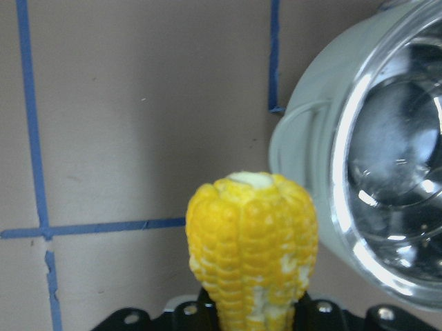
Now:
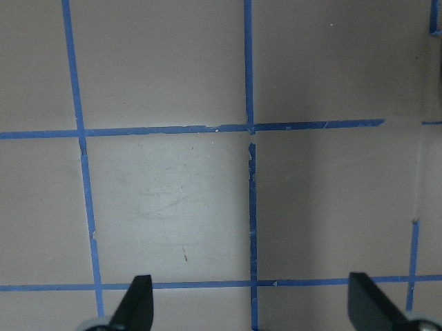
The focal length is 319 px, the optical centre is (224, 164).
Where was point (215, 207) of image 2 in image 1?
out of view
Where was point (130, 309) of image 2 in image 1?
on the gripper
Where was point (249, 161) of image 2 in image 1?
[48, 278]
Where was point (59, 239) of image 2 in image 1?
out of view
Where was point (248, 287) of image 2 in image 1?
out of view
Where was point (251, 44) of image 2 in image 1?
[34, 133]
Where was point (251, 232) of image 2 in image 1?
out of view
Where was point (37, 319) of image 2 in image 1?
out of view
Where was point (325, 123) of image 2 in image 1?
[143, 227]
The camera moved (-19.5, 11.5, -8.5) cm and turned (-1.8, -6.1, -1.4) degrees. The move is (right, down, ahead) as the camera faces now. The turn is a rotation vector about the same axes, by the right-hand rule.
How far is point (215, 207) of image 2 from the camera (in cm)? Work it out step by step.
Match in image 1: out of view, so can't triangulate
Depth by eye ≈ 47.4 cm
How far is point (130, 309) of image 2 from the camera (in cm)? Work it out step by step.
Match in image 1: it moves with the camera, so can't triangulate
Depth by eye ≈ 11.6 cm
